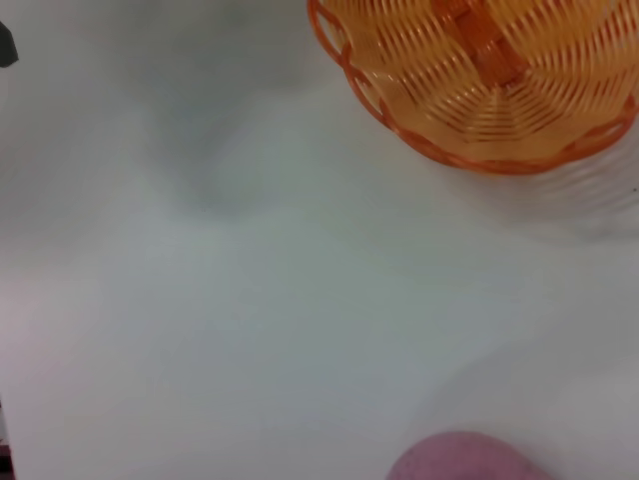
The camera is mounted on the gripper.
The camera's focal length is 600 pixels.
Euclidean distance pixel <21, 16> to pixel <325, 454> (cm): 28.9
Euclidean distance pixel <569, 40> to pixel <258, 413> (cm): 19.8
Euclidean distance pixel <450, 230> to pixel <166, 332> (cm): 13.0
pixel <21, 236> distance from viewpoint (cm): 29.8
camera-to-pixel <166, 332> distance (cm): 26.6
lens-to-pixel <325, 454> distance (cm): 23.5
pixel <21, 16> z distance from camera (cm): 34.1
camera-to-pixel <569, 40> distance (cm): 25.0
